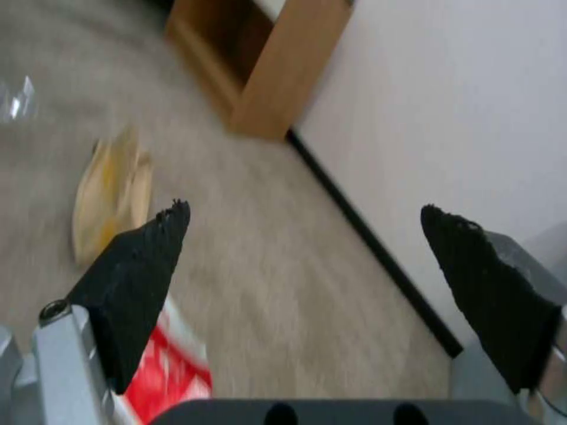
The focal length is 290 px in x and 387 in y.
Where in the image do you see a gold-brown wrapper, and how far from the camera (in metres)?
(113, 195), 0.417 metres

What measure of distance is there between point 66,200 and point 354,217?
35.49 inches

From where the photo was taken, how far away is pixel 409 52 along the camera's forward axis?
98.3 centimetres

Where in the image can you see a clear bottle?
(18, 100)

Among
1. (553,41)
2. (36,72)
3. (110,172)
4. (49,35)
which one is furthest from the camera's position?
(553,41)

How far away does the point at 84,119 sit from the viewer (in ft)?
1.70

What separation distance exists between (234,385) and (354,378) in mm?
292

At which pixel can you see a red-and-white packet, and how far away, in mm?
(171, 366), 342 mm

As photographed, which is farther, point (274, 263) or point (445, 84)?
point (445, 84)

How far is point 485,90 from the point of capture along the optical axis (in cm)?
88.4

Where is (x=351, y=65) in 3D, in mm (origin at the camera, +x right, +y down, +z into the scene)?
(251, -413, 1076)

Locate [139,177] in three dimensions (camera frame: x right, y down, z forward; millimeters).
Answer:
(-231, -43, 457)

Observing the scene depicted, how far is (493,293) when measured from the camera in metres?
0.09

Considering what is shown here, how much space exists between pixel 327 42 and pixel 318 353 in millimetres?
786

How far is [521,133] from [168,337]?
101.7 cm

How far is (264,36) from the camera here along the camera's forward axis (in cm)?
116.9

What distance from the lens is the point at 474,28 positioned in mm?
890

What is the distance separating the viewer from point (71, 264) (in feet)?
1.18

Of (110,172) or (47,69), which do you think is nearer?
(110,172)

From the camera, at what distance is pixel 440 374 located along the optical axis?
33.04 inches
